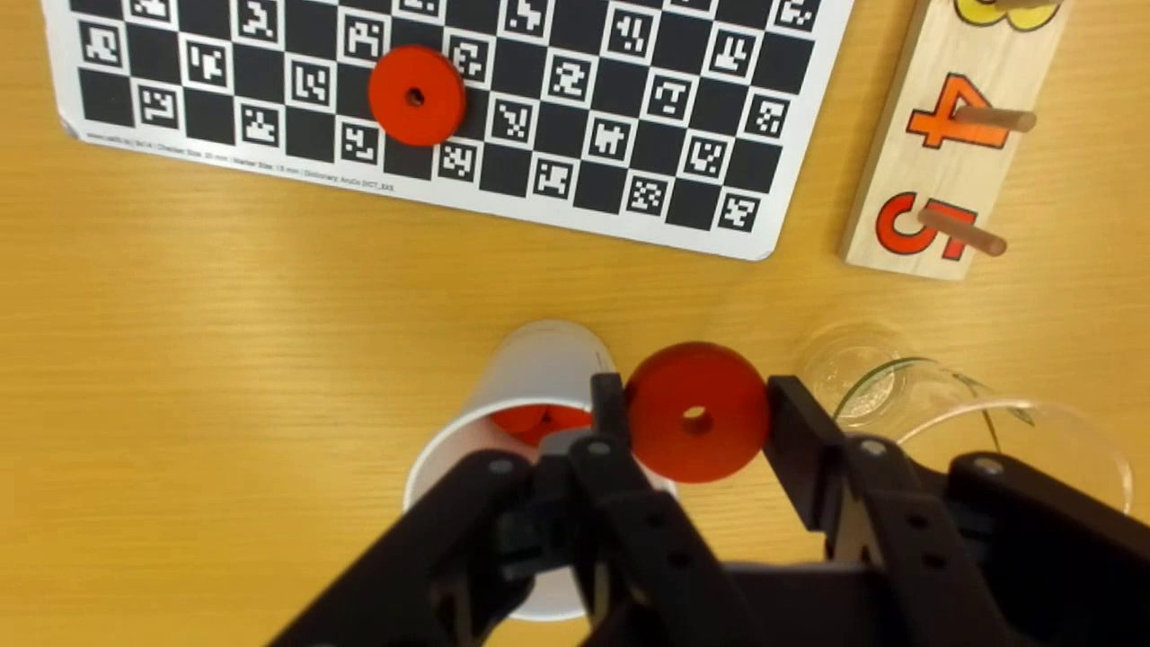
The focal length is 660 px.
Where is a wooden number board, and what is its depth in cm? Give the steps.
Position in the image: (943, 175)
Opposite edges: (885, 108), (1016, 150)
Apparent size = sqrt((1016 - 885)**2 + (150 - 108)**2) = 138 px
True size ~ 5.7 cm
Distance = focal length * true size / apparent size = 660 * 5.7 / 138 = 27.3 cm
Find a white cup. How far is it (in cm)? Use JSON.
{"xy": [556, 365], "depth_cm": 23.7}
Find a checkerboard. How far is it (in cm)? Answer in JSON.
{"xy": [620, 171], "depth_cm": 27.3}
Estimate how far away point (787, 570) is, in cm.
9.7
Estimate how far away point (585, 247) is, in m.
0.293
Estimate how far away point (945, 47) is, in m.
0.253
